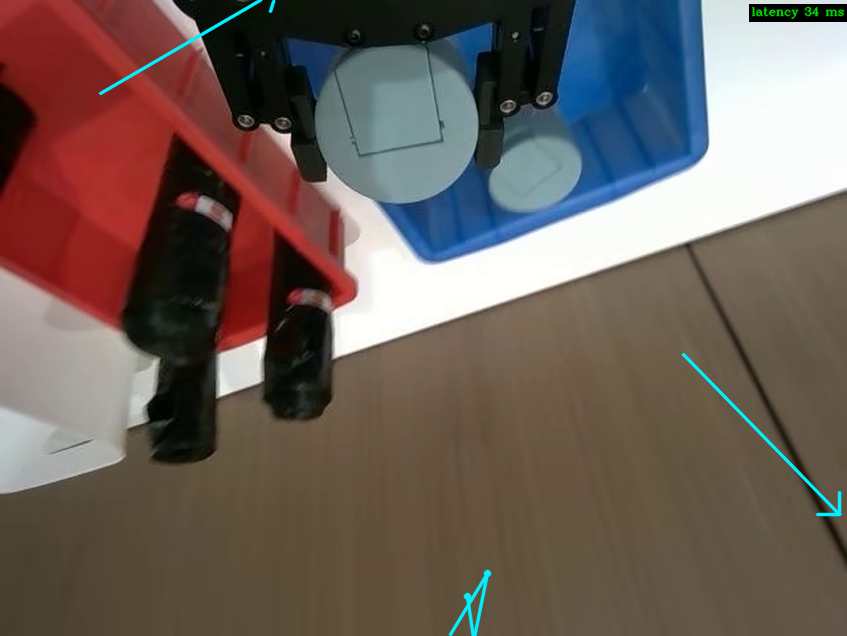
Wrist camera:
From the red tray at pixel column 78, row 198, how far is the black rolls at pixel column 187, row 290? 20.7 cm
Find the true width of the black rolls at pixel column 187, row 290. 3.8 cm
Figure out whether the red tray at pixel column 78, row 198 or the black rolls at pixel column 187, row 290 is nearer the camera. the black rolls
